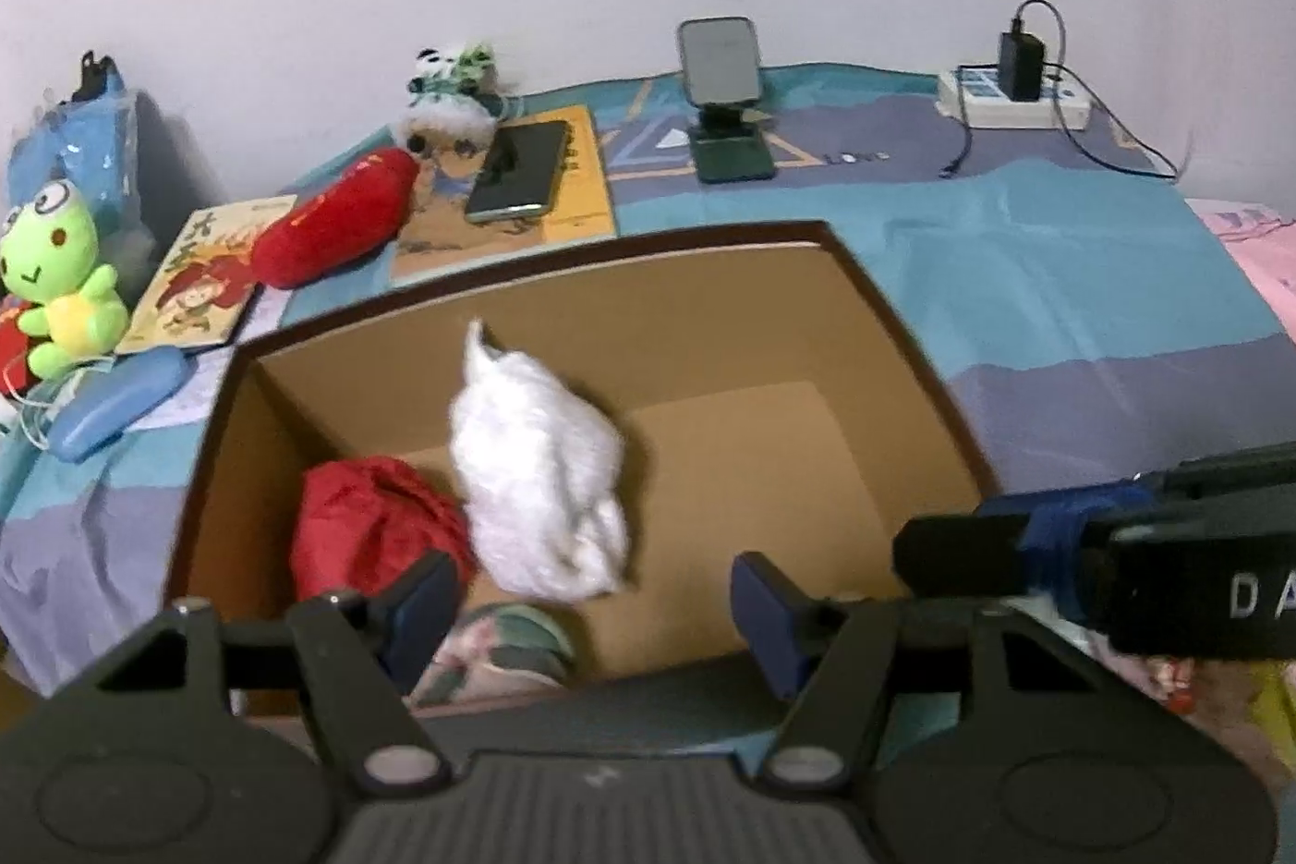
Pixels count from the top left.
Question: If paint floods the photo upward from the bottom, does the panda plush at (451, 89) stay clear of it longer than the green frog plush at (54, 278)?
Answer: Yes

Question: Taking max over x of the image's centre point and the green frog plush at (54, 278), which would be picked, the object or the centre?
Answer: The centre

Question: If this photo were printed across a two-page spread, which page would the red cloth at (372, 523) be on, right or left?
Answer: Left

Question: If the phone tows the power strip behind it, which way is the pair heading in the image, left or right?
Answer: Left

Question: If the panda plush at (451, 89) started tipping sideways toward the power strip, which side of the panda plush at (451, 89), left or right as the camera sees it, would need a brace?
Answer: Right

Question: With a gradient filter shading the upper part of the frame, which of the green frog plush at (54, 278) or the power strip receives heavier shading?
Answer: The power strip

